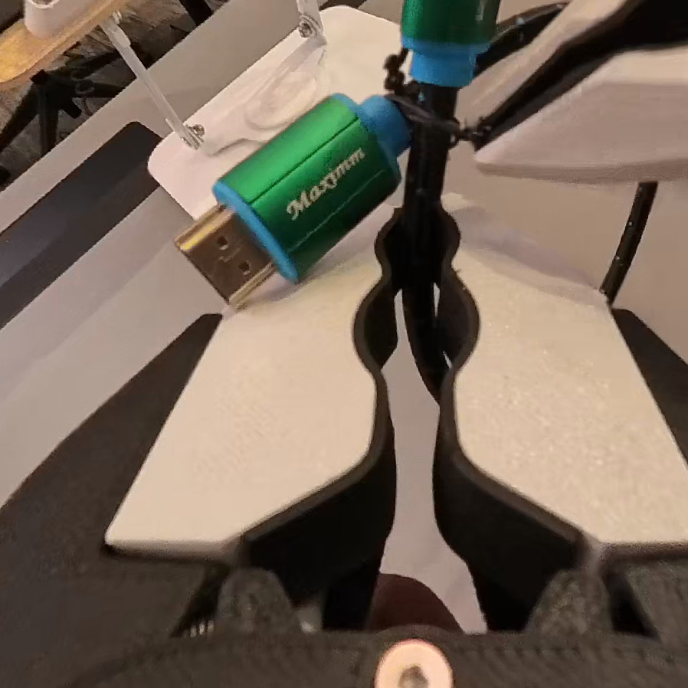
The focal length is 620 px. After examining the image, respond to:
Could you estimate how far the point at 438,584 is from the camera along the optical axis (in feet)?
0.886

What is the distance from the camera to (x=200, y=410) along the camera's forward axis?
83 mm

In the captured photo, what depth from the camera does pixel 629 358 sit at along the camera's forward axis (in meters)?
0.082

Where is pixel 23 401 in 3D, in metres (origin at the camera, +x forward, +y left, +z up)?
(0.448, 0.206, -0.031)

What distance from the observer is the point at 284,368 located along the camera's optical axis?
0.285 feet

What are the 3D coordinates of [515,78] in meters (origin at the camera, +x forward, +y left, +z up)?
(0.094, -0.029, 0.044)

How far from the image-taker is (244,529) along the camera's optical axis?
69mm

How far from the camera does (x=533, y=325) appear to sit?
0.089m

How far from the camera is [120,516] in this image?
0.072 metres

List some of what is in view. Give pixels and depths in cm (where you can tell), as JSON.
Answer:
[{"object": "bundled black HDMI cable", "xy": [420, 181]}, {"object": "thin black tie", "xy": [427, 121]}, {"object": "white stand", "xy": [273, 93], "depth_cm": 48.4}]

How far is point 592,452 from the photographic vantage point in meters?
0.072
